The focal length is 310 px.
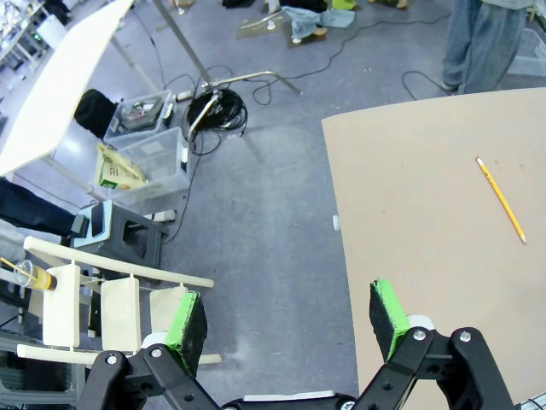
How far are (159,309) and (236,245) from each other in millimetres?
499

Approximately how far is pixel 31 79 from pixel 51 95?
10.746ft

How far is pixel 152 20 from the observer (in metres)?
2.91

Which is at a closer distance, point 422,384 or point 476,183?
point 422,384

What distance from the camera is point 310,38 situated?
197.0 centimetres

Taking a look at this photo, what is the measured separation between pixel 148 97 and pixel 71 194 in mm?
968

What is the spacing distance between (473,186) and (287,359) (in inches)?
43.19

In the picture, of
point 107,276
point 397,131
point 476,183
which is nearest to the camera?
point 476,183

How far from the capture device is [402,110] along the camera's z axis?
0.56m

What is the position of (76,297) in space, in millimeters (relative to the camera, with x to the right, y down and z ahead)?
(-701, 316, 921)

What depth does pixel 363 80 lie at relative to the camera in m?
1.70

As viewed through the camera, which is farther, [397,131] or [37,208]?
[37,208]

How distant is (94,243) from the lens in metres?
1.25

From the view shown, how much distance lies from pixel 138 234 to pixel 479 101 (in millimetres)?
1668

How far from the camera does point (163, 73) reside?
92.26 inches

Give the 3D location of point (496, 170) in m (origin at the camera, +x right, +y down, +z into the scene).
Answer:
(0.410, -0.071, 0.458)

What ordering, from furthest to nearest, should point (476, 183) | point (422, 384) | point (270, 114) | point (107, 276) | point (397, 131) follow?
point (270, 114), point (107, 276), point (397, 131), point (476, 183), point (422, 384)

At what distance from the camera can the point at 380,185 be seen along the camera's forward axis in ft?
1.69

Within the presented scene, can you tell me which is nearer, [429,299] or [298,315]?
[429,299]

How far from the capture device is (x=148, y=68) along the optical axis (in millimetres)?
2463

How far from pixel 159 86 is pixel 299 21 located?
1228mm

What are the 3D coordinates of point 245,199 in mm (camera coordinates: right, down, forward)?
(-143, -51, 1626)

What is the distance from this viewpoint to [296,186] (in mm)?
1565
